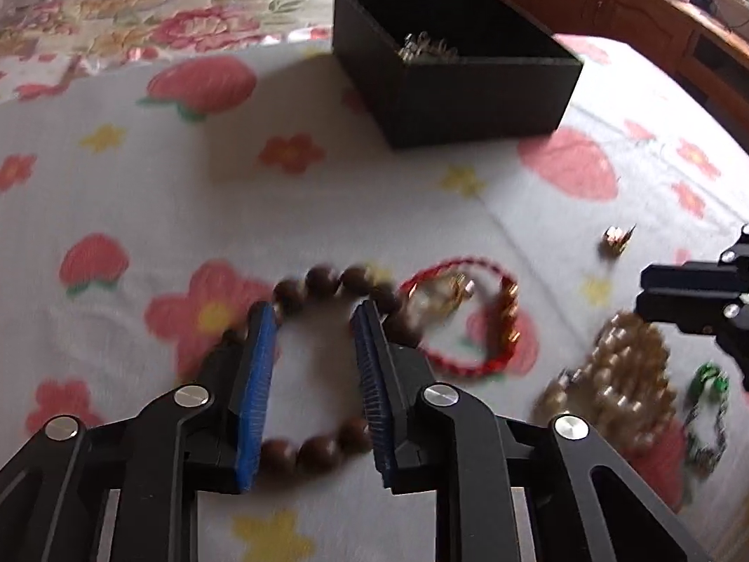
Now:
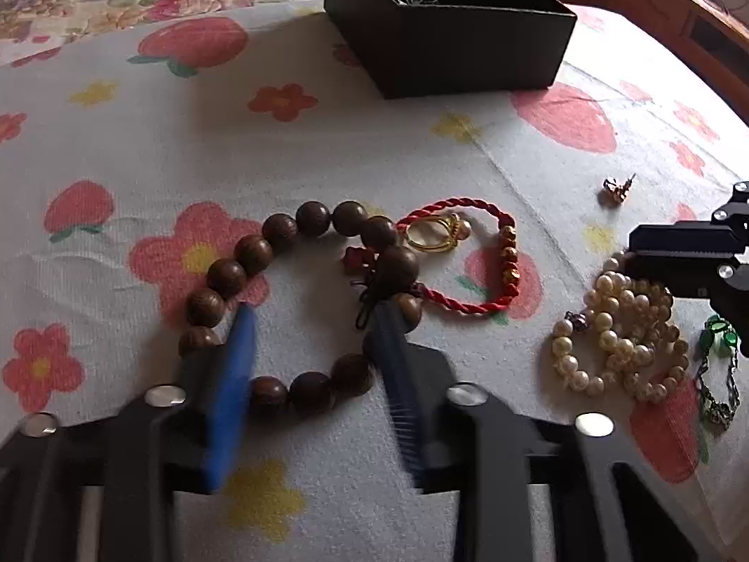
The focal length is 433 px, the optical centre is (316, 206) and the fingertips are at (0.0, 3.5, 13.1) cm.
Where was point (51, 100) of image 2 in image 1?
[61, 143]
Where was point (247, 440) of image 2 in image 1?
[260, 492]
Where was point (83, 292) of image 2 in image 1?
[101, 348]
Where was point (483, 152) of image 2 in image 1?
[487, 207]
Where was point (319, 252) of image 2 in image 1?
[328, 314]
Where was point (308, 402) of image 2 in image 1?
[316, 460]
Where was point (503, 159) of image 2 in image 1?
[506, 214]
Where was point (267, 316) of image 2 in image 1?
[279, 375]
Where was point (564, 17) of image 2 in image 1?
[571, 66]
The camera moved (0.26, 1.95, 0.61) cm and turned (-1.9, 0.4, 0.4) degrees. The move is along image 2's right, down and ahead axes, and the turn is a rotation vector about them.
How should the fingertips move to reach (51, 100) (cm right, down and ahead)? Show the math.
In image 1: (61, 143)
Lens distortion: too large to triangulate
Depth ≈ 23.0 cm
Right of the camera ≈ -16.7 cm
Down from the camera ≈ -6.7 cm
From the fingertips = (right, down, depth) - fingertips = (-16.7, -6.7, 23.0) - (0.0, 3.5, 13.1) = (-16.7, -10.2, 9.9) cm
Is that point where the fingertips would close? no
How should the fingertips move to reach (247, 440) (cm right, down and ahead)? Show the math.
In image 1: (260, 492)
Lens distortion: too large to triangulate
Depth ≈ 11.7 cm
Right of the camera ≈ -2.1 cm
Down from the camera ≈ 7.1 cm
From the fingertips = (right, down, depth) - fingertips = (-2.1, 7.1, 11.7) - (0.0, 3.5, 13.1) = (-2.1, 3.6, -1.4) cm
Is that point where the fingertips would close? no
